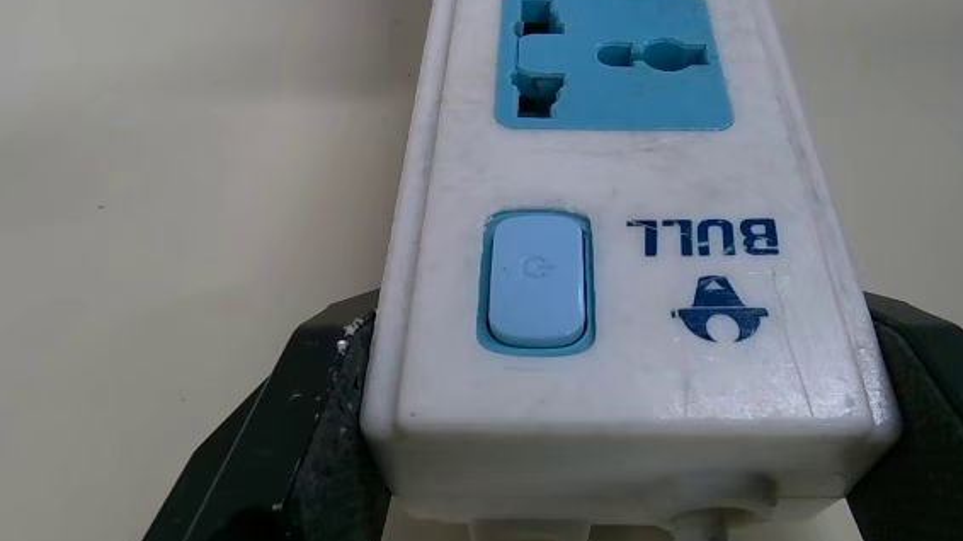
how wide would u say the blue switch is
Tell me briefly.
=> Around 0.011m, I'd say.
How far away from the viewer does the blue switch sit? Tell me briefly.
=> Around 0.076m.
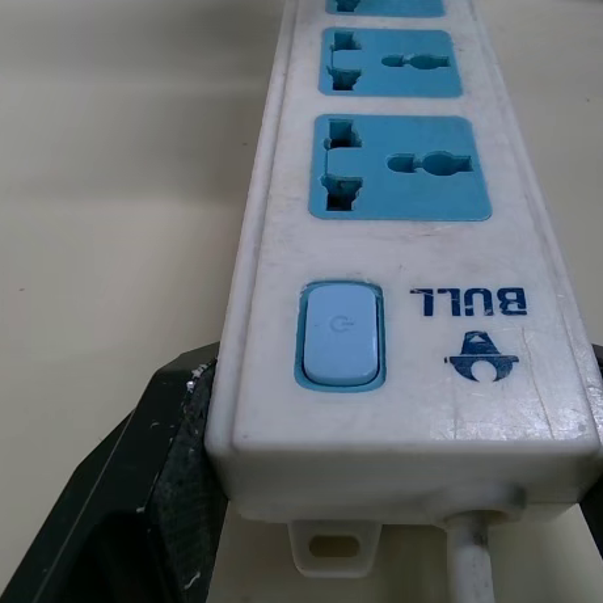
How far away from the viewer does the blue switch sit? Tell me briefly.
=> Around 0.077m.
